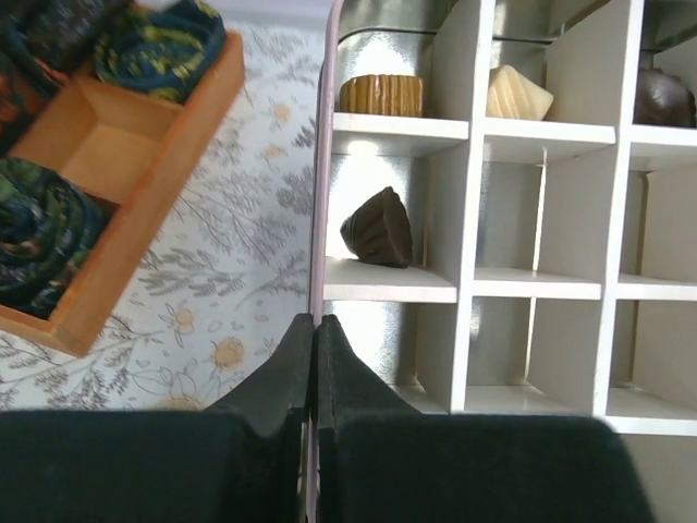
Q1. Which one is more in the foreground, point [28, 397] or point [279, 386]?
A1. The nearer one is point [279, 386].

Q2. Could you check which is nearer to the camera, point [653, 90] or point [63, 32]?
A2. I'd say point [653, 90].

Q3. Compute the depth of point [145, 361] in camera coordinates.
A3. I'd estimate 0.286 m.

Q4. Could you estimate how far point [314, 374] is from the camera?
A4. Estimated at 0.099 m.

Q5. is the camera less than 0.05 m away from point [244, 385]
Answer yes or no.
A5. No.

